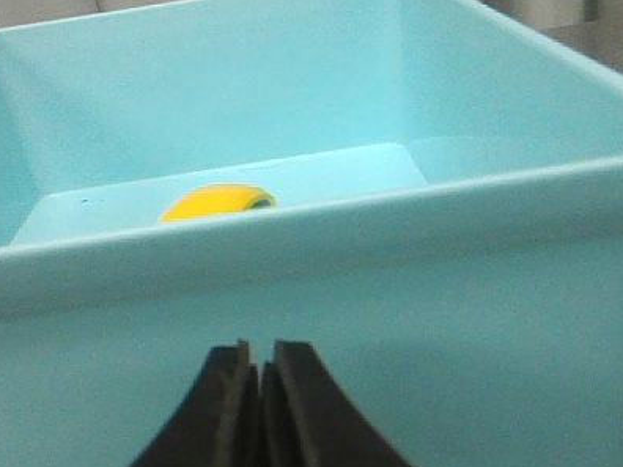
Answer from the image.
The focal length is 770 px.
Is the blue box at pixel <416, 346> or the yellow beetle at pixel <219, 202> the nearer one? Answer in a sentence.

Looking at the blue box at pixel <416, 346> and the yellow beetle at pixel <219, 202>, what sits nearer the lens is the blue box.

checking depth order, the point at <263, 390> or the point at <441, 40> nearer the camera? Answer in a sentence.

Of the point at <263, 390> and the point at <441, 40>, the one in front from the camera's view is the point at <263, 390>.

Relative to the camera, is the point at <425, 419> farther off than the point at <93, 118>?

No

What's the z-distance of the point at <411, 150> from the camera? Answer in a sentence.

The camera is separated from the point at <411, 150> by 16.8 inches.

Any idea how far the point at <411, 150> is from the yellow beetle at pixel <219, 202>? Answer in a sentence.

distance from the point at <411, 150> to the yellow beetle at pixel <219, 202> is roughly 6.2 inches

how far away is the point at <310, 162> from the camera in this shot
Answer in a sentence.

In camera coordinates, the point at <310, 162> has a depth of 17.5 inches.

